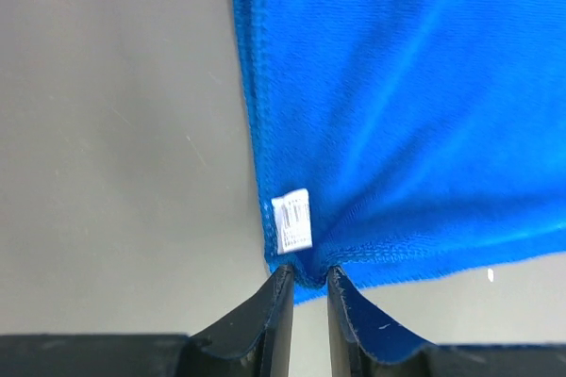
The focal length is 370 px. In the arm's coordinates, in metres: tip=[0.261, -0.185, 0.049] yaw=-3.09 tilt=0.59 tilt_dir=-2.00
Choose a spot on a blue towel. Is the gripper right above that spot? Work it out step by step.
Blue towel: pixel (424, 132)
Going straight down, the gripper lands at: (293, 248)
Offset right in the image ≈ 0.066 m
Offset up in the image ≈ 0.051 m
Image right, in the arm's axes = (cos(yaw), sin(yaw)) = (cos(-3.09), sin(-3.09)) = (-0.999, -0.052)
Image up, in the arm's axes = (-sin(yaw), cos(yaw)) = (0.052, -0.999)
Move = offset right × image right + offset up × image up = 0.066 × (-0.999, -0.052) + 0.051 × (0.052, -0.999) = (-0.063, -0.054) m
Goal = tip + move = (0.261, -0.185) + (-0.063, -0.054) = (0.198, -0.239) m
Length of the move = √((-0.063)² + (-0.054)²) = 0.083 m
Lined up (within 0.02 m)? 0.083 ≥ 0.02, so no
